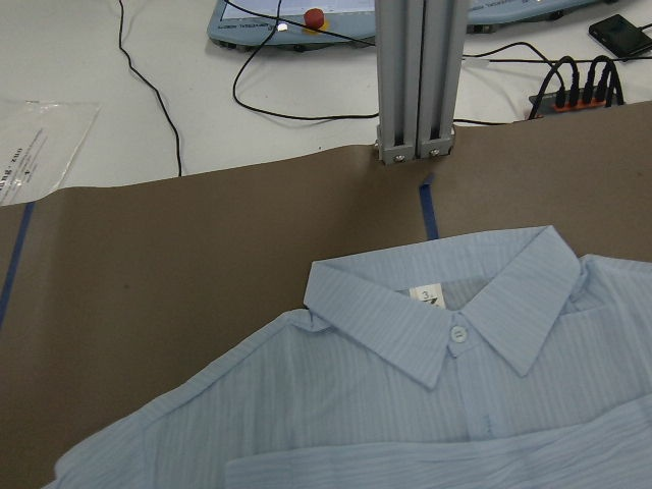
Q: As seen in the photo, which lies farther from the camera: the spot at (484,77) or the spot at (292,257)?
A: The spot at (484,77).
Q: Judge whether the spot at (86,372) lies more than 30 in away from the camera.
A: No.
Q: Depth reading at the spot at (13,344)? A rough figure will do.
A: 16 in.
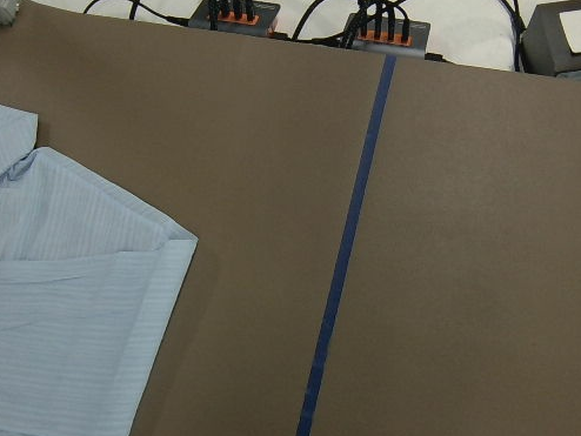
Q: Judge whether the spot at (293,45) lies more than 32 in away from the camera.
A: No.
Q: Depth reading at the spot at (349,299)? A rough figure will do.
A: 17 in.
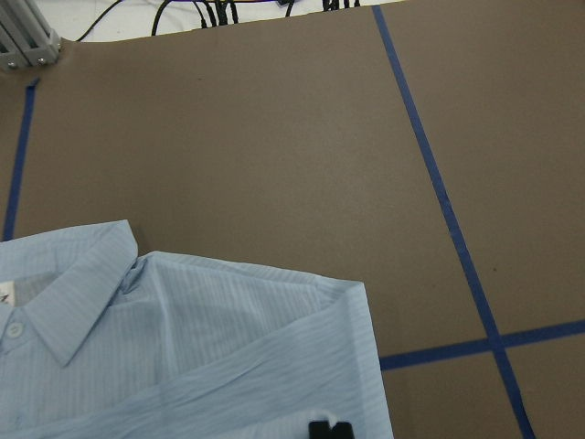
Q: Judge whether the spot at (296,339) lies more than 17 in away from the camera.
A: No.
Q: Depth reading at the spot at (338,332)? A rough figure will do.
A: 13 in.
